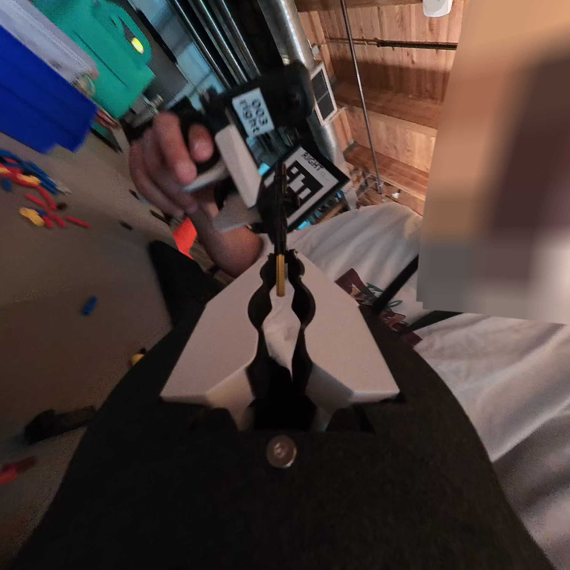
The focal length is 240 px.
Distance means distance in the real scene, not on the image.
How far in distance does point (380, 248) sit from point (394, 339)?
0.35 metres

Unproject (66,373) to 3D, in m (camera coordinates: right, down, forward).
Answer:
(-0.139, 0.056, 0.153)

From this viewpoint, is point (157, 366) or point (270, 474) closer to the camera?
point (270, 474)

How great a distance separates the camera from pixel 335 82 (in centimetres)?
403.0

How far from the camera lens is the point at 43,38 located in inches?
10.99

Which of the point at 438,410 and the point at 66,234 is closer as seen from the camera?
the point at 438,410

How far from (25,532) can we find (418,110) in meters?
4.11

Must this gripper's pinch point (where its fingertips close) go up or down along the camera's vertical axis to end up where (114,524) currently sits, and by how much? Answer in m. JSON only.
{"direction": "down", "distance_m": 0.055}

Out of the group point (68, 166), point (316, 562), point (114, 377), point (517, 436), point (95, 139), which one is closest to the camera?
point (316, 562)

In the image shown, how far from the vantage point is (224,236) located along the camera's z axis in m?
0.37

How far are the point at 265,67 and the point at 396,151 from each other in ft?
9.67

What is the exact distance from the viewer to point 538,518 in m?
0.20

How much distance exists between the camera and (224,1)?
12.490 ft

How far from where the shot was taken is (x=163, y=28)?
4859mm

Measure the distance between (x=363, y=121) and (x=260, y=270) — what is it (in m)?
5.02

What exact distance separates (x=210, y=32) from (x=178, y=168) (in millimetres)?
6527

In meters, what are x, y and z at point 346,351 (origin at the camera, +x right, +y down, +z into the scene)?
(0.020, 0.021, 0.077)

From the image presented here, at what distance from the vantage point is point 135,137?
1.12 m

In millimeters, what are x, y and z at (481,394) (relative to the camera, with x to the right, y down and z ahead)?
(206, 115, 251)

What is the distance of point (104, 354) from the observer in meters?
0.18

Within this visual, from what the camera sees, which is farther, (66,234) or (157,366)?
(66,234)

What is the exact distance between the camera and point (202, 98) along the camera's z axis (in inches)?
7.31

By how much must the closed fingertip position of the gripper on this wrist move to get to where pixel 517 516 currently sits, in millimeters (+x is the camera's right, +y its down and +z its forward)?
(43, 58, -108)

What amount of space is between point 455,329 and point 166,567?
33.9cm

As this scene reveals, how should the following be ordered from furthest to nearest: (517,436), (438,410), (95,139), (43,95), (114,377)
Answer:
(95,139), (43,95), (517,436), (114,377), (438,410)

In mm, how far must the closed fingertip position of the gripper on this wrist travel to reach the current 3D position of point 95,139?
725

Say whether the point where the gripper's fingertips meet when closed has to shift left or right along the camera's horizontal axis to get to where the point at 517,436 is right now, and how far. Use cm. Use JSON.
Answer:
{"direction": "right", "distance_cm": 22.0}
